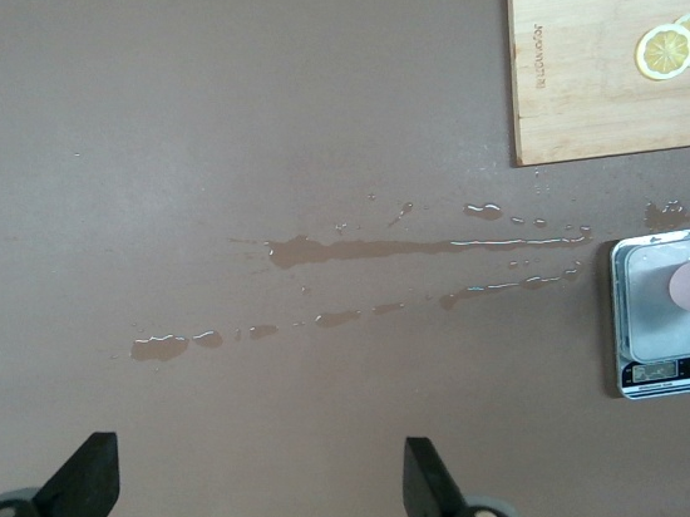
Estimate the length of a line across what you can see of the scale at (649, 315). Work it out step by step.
Real span ≈ 20.4 cm
Opposite edges: (649, 235), (649, 397)
Span in pixels = 397 − 235 = 162 px
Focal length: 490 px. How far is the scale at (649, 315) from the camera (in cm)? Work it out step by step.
Depth = focal length × real span ÷ span in pixels = 490 × 20.4 ÷ 162 = 61.7 cm
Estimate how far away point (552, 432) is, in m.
0.634
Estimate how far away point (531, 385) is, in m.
0.625
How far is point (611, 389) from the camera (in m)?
0.625
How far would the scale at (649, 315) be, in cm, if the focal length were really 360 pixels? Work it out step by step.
Depth = focal length × real span ÷ span in pixels = 360 × 20.4 ÷ 162 = 45.3 cm
